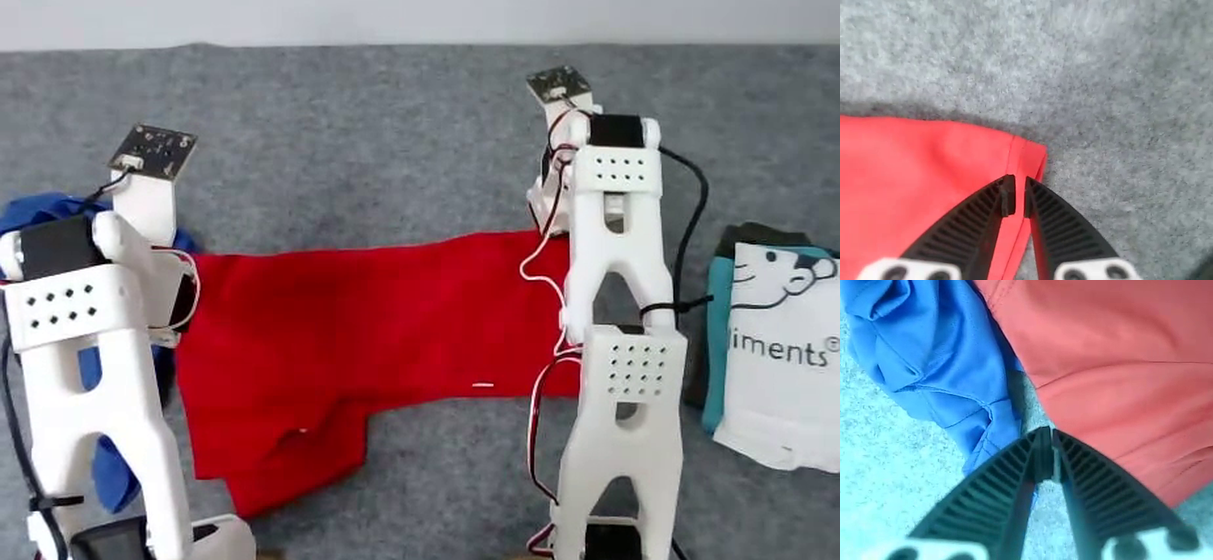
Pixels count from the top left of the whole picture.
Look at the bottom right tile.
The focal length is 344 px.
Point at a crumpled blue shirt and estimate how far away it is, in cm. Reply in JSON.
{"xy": [921, 323], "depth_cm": 16.4}
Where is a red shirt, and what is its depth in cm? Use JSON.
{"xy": [1149, 330], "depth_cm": 20.4}
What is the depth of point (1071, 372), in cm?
20.5
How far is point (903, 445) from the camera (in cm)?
24.9
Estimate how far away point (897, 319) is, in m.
0.16
